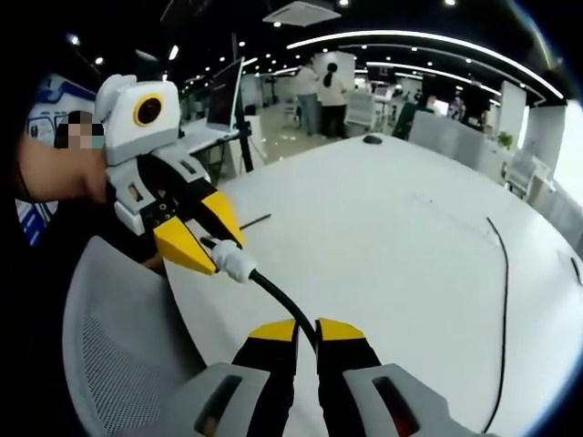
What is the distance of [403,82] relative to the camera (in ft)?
11.564

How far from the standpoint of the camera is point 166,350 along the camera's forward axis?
0.629 feet

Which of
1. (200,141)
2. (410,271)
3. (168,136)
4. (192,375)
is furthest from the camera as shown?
(200,141)

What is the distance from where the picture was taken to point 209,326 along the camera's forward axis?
0.236 meters

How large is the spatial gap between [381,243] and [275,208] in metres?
0.248

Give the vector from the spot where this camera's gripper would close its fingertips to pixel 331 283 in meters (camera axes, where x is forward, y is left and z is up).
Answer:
(0.163, -0.044, -0.027)

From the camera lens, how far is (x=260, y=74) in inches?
165.17

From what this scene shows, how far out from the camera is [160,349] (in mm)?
186

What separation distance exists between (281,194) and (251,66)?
578.2 centimetres

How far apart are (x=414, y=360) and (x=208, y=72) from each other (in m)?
5.950

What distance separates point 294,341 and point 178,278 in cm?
32.3

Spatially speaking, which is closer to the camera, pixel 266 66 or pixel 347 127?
pixel 347 127

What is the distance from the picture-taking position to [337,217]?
412 mm

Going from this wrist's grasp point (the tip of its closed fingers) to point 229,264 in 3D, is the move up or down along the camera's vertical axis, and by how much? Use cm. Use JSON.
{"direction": "up", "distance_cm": 3.9}

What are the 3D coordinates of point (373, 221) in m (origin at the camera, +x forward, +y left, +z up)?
(0.394, -0.159, 0.010)

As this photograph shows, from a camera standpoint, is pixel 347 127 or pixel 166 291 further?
pixel 347 127

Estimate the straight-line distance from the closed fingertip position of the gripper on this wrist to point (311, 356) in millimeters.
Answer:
129

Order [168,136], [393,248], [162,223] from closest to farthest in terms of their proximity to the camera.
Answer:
[162,223] → [168,136] → [393,248]

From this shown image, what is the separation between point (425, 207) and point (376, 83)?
354.9cm

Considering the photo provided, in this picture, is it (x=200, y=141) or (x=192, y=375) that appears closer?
(x=192, y=375)

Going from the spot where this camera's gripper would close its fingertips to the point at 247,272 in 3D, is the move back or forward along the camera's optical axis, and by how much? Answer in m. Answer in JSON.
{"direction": "back", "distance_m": 0.019}

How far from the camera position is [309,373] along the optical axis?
0.186 metres

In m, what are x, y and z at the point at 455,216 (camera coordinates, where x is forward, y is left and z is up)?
(0.392, -0.417, 0.027)

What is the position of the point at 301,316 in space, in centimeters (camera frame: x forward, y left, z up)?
(10.4, -0.1, -5.2)

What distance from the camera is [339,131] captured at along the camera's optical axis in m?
3.296

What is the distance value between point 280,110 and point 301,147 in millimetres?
2151

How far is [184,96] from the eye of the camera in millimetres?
3514
